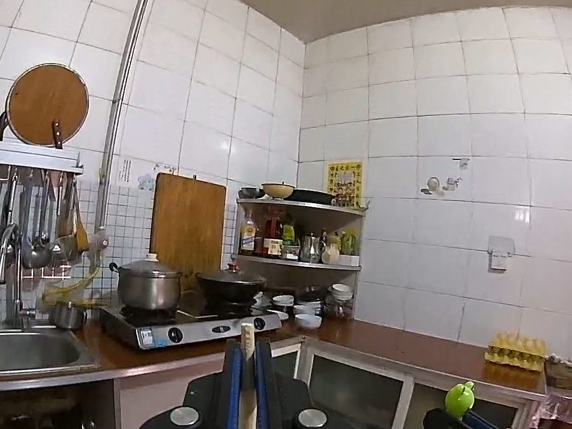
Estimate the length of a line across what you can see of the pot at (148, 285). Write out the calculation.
Physical size ≈ 23.0 cm
Opposite edges: (118, 282), (179, 282)
Apparent size = 179 − 118 = 61 px
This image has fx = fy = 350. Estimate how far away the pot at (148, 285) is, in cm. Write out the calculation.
Depth = focal length × physical size / apparent size = 350 × 23.0 / 61 = 132.0 cm
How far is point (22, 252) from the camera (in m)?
1.111
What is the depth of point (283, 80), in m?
2.166
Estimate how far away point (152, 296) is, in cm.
122.8
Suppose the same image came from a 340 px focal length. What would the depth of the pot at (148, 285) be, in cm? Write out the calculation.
Depth = focal length × physical size / apparent size = 340 × 23.0 / 61 = 128.2 cm
